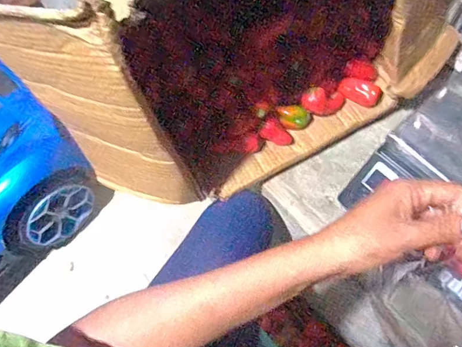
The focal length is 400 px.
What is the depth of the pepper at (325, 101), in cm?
66.3
